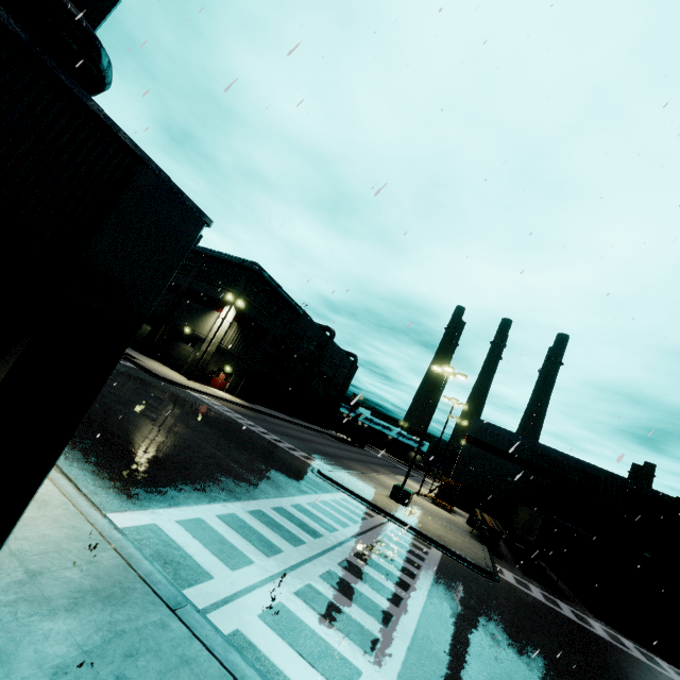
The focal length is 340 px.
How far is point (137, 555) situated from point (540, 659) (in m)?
11.7

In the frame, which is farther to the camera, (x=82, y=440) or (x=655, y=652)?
(x=655, y=652)

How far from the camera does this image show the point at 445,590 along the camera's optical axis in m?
11.8

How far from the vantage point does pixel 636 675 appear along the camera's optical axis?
12766mm

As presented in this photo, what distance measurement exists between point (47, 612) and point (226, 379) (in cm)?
3877

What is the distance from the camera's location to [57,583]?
4328 mm

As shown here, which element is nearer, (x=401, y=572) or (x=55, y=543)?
(x=55, y=543)

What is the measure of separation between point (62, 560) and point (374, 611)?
21.8ft

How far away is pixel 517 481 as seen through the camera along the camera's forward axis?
39.3 m

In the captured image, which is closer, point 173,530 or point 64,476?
point 64,476

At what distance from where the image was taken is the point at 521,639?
35.3ft

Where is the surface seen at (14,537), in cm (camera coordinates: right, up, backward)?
(-452, -274, -472)

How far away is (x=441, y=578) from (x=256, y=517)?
7821mm

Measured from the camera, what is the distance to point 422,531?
17.8 m

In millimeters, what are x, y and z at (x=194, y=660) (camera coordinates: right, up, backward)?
(-1793, -3960, -4203)

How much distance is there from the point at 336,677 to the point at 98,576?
398 centimetres

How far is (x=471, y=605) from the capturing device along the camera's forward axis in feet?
38.0

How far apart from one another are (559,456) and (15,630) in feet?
152

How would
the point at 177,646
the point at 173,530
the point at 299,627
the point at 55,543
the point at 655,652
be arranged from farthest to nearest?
the point at 655,652
the point at 173,530
the point at 299,627
the point at 55,543
the point at 177,646

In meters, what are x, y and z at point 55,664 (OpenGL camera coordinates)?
(-2.85, -3.26, -3.41)

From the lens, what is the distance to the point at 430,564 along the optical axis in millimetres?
13891

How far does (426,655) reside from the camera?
7305 millimetres

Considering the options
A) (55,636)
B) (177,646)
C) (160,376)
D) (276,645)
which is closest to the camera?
(55,636)
